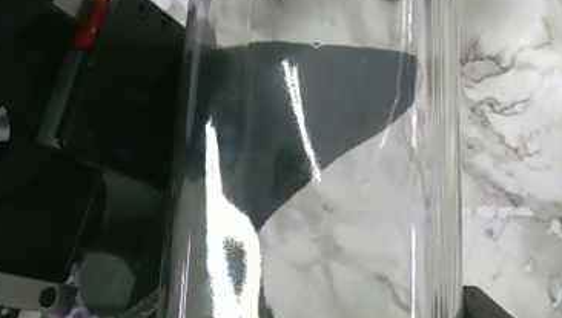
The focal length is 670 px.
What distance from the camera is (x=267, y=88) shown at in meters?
0.14

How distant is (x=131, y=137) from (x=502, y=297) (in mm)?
253

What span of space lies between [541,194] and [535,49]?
0.09m

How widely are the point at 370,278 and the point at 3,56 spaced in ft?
0.36

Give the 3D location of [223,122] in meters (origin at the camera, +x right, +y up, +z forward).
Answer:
(-0.011, 0.007, 0.139)

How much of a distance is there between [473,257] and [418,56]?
0.27 metres

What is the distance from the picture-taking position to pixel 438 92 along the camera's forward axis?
0.14 meters

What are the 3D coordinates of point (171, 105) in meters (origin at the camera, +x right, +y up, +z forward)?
(-0.033, 0.016, 0.212)

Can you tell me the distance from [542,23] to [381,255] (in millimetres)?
310

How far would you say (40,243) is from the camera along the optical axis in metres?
0.20

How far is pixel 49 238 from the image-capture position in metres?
0.20

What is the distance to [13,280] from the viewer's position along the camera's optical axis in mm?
187

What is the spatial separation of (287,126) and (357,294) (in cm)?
3.6

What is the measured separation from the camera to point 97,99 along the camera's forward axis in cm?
18.9

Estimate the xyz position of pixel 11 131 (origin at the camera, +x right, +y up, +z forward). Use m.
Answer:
(-0.068, 0.007, 0.179)

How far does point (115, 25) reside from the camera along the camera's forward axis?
191mm

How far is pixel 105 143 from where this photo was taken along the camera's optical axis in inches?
7.62

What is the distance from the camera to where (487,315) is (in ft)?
0.39
